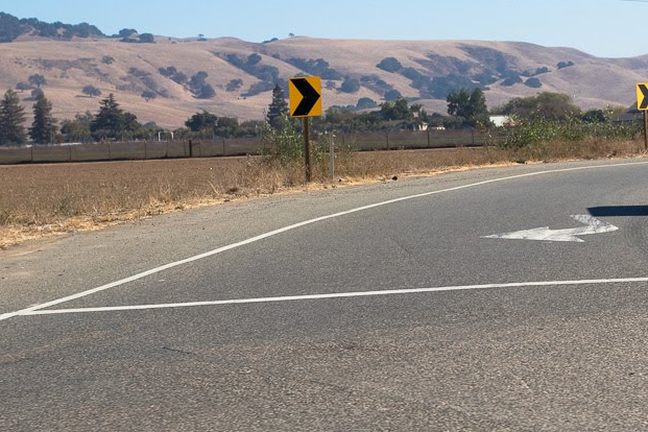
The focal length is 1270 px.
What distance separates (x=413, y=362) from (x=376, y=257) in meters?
6.06

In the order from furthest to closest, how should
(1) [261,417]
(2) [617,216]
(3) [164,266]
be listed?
(2) [617,216]
(3) [164,266]
(1) [261,417]

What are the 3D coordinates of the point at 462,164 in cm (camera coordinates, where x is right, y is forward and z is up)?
(476, 4348, 177)

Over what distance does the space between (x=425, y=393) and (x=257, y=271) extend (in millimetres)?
6238

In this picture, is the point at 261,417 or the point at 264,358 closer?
the point at 261,417

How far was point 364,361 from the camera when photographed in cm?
817

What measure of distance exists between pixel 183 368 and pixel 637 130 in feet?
166

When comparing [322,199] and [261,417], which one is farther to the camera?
[322,199]

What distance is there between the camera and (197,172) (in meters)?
62.7

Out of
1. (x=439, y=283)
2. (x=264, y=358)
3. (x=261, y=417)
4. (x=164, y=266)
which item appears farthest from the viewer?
(x=164, y=266)

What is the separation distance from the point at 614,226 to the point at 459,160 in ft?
96.1

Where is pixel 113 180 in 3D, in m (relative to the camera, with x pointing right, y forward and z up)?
(-9.90, 60.15, 1.69)

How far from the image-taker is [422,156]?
209 ft

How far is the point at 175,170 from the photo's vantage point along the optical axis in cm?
6904

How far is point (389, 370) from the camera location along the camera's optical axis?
7.86 meters

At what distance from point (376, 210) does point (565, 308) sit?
11373 mm

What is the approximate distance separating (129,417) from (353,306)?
3.86 meters

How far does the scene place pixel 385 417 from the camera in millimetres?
6702

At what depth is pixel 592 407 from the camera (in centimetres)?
676

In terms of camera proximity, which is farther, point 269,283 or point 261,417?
point 269,283

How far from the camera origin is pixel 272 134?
36416 millimetres

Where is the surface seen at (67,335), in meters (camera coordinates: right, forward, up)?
(-1.96, 9.75, -0.91)

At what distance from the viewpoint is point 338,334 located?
9.20 m
